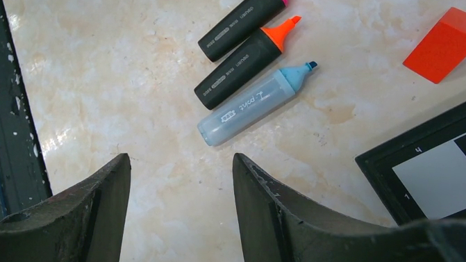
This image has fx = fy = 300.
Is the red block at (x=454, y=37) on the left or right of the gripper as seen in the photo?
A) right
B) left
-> A) right
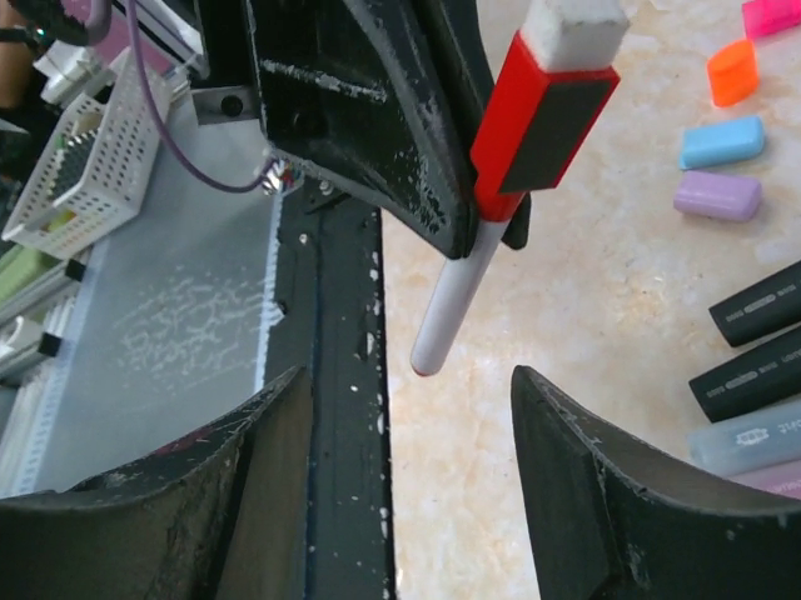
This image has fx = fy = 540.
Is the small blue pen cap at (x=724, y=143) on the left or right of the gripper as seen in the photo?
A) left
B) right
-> B) right
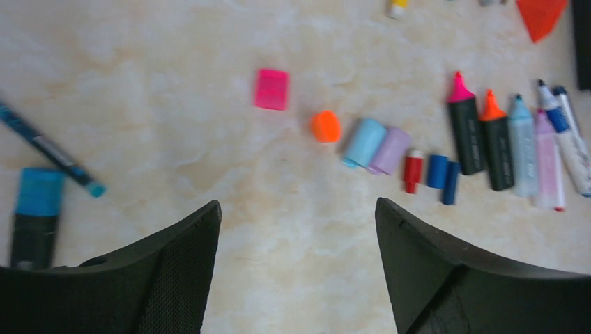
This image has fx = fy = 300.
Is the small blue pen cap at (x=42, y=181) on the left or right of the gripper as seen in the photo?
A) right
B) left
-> B) left
